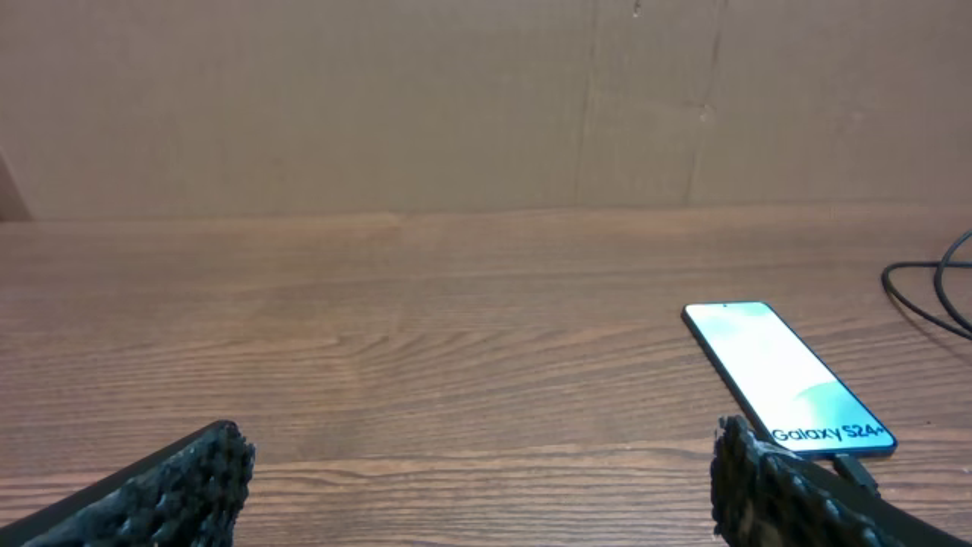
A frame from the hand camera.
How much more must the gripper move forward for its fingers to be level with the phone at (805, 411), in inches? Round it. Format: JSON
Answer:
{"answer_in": 7}
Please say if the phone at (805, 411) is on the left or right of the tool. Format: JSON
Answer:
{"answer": "right"}
